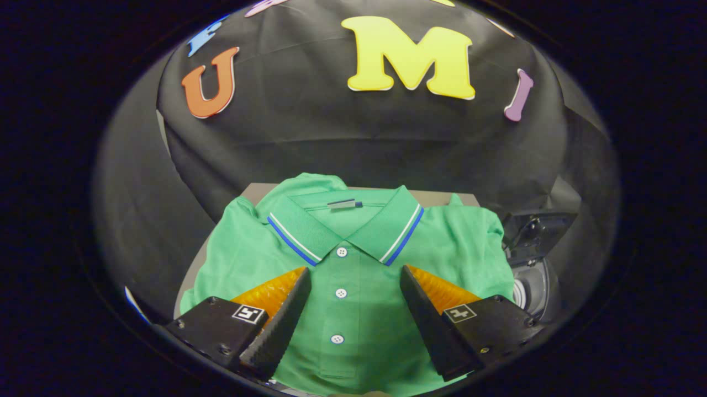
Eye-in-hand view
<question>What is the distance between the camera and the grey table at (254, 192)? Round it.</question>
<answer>~24 centimetres.</answer>
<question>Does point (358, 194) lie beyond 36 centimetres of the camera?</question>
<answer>No.</answer>
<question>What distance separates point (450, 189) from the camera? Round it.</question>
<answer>~71 centimetres.</answer>
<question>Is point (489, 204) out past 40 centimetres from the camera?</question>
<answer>Yes.</answer>
